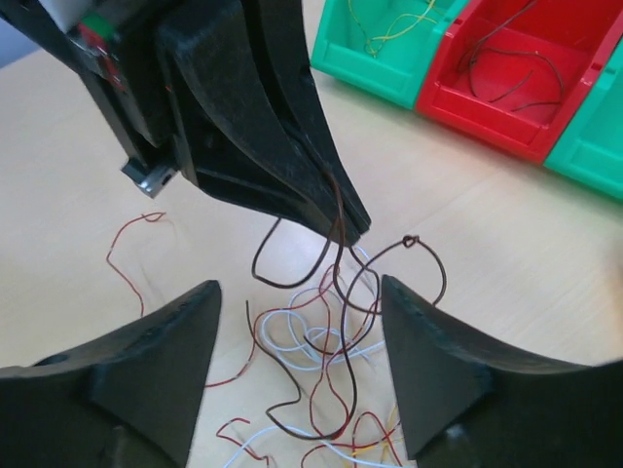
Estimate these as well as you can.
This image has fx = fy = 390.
### If you measured from the camera, would pixel (491, 346) or pixel (182, 163) be closer?
Looking at pixel (491, 346) and pixel (182, 163), what sits nearer the lens is pixel (491, 346).

### What distance is pixel (219, 87) from the camera at? [inches]
The photo places pixel (219, 87) at a depth of 4.3in.

### Are the camera and pixel (265, 206) separated by more than 10in? Write 1 for yes and 0 for no.
0

### Does pixel (198, 46) or pixel (59, 134) sit farther from the camera?
Of pixel (198, 46) and pixel (59, 134), the one farther from the camera is pixel (59, 134).

### How far off is pixel (265, 206) from pixel (219, 87)? [inches]
The actual distance between pixel (219, 87) and pixel (265, 206) is close to 3.1in.

